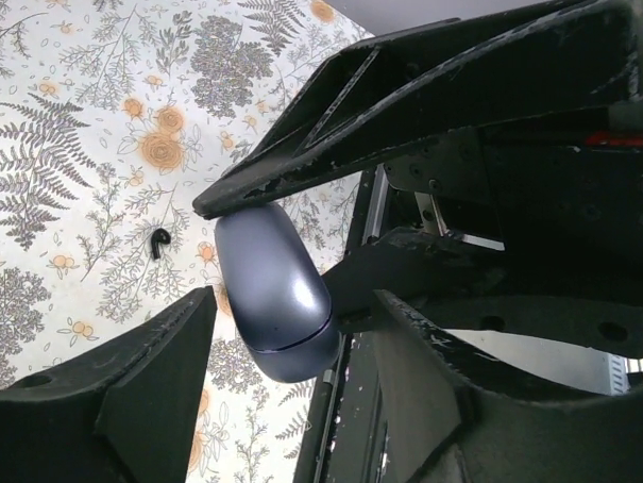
the spot at (421, 136) camera distance	0.124 metres
farther item, the spot at (242, 18) vs the spot at (342, 473)	the spot at (242, 18)
3D dist the spot at (342, 473) to the spot at (203, 223)	0.287 metres
real distance the spot at (421, 136) to the spot at (348, 144)	0.020 metres
the spot at (399, 406) vs the spot at (203, 223) nearer camera	the spot at (399, 406)
the spot at (529, 200) depth value	0.146 metres
the spot at (348, 144) z-depth	0.128 metres
